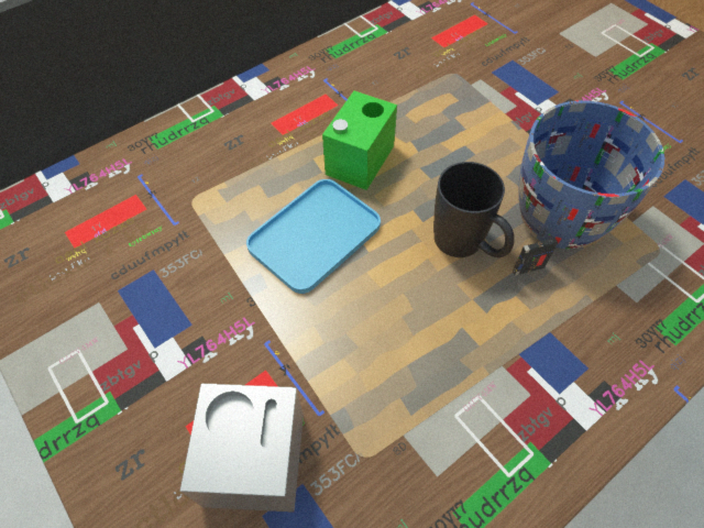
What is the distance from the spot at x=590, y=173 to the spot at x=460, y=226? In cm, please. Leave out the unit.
21.3

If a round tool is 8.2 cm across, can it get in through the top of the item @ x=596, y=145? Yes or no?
yes

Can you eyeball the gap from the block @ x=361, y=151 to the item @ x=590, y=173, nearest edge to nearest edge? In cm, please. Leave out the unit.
16.8

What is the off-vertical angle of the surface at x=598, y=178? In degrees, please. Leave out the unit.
15

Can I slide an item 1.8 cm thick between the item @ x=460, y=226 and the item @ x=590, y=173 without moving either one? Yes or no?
yes

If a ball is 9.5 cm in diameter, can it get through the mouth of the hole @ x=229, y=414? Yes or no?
no

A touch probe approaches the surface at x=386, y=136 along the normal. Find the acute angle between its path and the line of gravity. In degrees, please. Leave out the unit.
90

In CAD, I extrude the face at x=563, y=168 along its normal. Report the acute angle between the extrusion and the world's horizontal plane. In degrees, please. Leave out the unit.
16

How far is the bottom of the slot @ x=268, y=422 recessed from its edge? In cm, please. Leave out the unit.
1.1

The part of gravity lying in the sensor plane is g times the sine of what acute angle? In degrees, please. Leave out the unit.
32

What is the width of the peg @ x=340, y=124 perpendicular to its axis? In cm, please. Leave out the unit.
1.8

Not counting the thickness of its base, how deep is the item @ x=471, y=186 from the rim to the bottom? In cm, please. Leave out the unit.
8.9

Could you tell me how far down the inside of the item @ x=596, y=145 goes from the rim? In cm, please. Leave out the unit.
11.9

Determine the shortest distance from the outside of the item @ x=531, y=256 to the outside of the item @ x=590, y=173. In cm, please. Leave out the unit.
1.4

